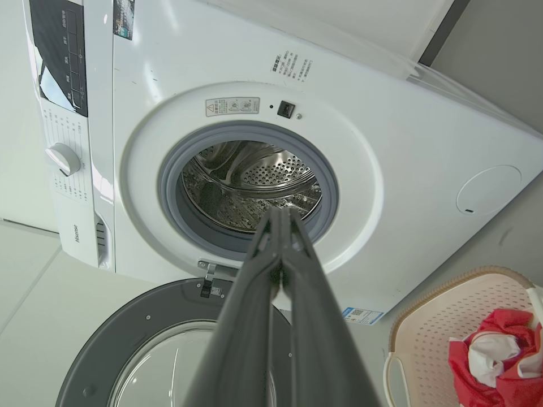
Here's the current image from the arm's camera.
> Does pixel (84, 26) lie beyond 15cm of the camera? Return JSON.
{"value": true}
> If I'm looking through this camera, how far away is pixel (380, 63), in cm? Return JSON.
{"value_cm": 41.2}
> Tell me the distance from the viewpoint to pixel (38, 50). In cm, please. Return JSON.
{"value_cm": 38.1}
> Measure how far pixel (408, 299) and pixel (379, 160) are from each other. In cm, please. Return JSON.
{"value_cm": 45.9}
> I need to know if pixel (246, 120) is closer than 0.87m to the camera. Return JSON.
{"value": true}
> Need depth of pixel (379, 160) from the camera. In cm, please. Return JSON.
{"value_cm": 45.6}
